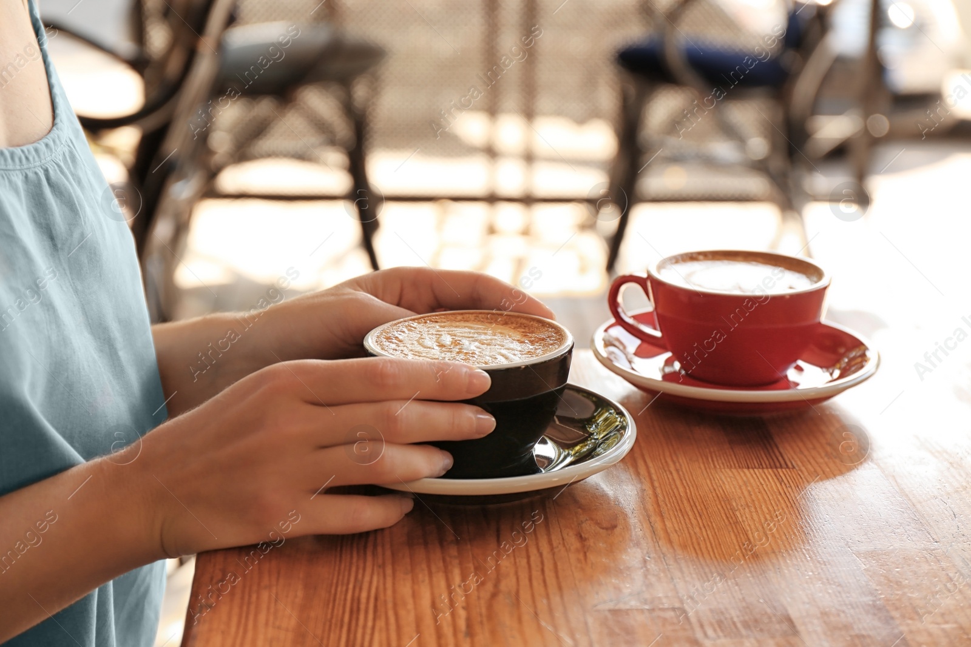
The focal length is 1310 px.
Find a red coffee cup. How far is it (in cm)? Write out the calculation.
Location: (730, 316)
Edges: (612, 312), (822, 316)
Size in the image = √((822 - 612)² + (316 - 312)²) = 210 px
True size ≈ 11.5 cm
Depth = focal length · true size / size in the image = 1310 · 11.5 / 210 = 71.7 cm
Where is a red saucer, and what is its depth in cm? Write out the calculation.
Location: (786, 394)
Edges: (598, 359), (872, 375)
Size in the image = √((872 - 598)² + (375 - 359)²) = 274 px
True size ≈ 15.5 cm
Depth = focal length · true size / size in the image = 1310 · 15.5 / 274 = 74.1 cm
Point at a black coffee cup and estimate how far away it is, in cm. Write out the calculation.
Location: (508, 405)
Edges: (477, 477), (547, 320)
Size in the image = √((547 - 477)² + (477 - 320)²) = 172 px
True size ≈ 8.0 cm
Depth = focal length · true size / size in the image = 1310 · 8.0 / 172 = 60.9 cm
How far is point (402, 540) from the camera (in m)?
0.60
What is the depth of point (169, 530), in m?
0.59
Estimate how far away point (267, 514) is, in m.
0.58
